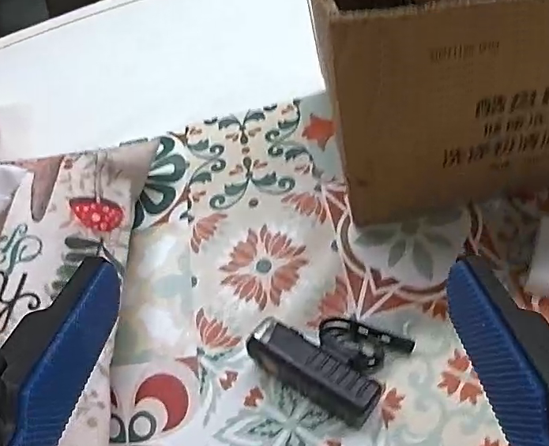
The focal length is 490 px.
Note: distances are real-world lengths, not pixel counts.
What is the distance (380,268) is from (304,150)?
10.8cm

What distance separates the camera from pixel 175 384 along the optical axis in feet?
0.865

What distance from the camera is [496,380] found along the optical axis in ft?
0.294

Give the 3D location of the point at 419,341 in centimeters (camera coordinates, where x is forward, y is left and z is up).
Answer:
(25.0, -7.7, -6.6)

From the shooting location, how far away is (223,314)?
284 mm

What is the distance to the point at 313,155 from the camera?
33.8cm

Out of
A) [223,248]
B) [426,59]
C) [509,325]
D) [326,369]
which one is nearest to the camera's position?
[509,325]

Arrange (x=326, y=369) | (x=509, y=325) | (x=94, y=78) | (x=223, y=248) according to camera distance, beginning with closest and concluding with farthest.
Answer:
(x=509, y=325) → (x=326, y=369) → (x=223, y=248) → (x=94, y=78)

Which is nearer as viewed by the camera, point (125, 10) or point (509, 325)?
point (509, 325)

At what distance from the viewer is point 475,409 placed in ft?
0.727

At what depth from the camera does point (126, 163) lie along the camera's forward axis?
31.9 centimetres

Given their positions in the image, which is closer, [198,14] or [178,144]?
[178,144]

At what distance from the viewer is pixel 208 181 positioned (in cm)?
34.5

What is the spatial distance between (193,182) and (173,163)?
0.096 ft

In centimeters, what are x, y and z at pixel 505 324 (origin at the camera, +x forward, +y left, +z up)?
(8.9, -4.6, -2.2)

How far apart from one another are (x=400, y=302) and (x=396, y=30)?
5.97 inches

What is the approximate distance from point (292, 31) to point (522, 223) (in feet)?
0.921

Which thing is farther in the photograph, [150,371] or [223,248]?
[223,248]

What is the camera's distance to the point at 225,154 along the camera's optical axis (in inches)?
14.04

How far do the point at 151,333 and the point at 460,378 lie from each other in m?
0.177

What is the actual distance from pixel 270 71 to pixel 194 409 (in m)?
0.281

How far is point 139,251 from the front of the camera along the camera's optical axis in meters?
0.321

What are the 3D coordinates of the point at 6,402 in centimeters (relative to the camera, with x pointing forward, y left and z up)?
(7.3, 4.6, -3.4)
